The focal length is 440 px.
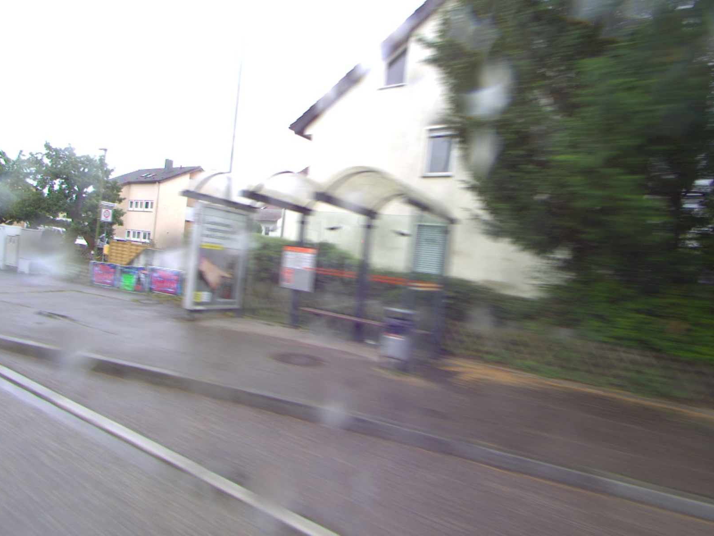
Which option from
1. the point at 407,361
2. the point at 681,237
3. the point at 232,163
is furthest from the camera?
the point at 232,163

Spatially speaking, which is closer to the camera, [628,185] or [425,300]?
[628,185]

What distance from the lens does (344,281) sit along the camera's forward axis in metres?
8.88

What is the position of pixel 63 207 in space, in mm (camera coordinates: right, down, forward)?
(-19603, -3840, 28738)

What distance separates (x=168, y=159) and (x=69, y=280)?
3210 centimetres

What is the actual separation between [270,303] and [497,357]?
4.95 m

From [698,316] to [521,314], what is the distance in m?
2.24

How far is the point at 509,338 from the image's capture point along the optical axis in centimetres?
704

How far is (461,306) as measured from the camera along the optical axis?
7.68m

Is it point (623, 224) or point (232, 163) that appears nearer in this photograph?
point (623, 224)

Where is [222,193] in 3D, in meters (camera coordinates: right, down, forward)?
(-2.64, -1.41, 8.56)

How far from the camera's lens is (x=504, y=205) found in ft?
22.4

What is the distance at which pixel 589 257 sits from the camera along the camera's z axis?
6.62m

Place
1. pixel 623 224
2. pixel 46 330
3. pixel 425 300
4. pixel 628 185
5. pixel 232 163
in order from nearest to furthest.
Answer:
pixel 628 185 → pixel 623 224 → pixel 46 330 → pixel 425 300 → pixel 232 163

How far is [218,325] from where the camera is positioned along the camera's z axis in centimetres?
827

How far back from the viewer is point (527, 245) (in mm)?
6629

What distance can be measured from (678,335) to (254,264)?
7.89m

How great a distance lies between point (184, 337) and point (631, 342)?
6.62 metres

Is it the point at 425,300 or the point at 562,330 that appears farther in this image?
the point at 425,300

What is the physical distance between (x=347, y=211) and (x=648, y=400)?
16.3ft

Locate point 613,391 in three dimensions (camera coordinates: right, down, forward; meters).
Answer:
(3.59, 1.66, 6.28)

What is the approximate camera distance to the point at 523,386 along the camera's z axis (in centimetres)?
615

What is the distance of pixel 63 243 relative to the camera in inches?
1151
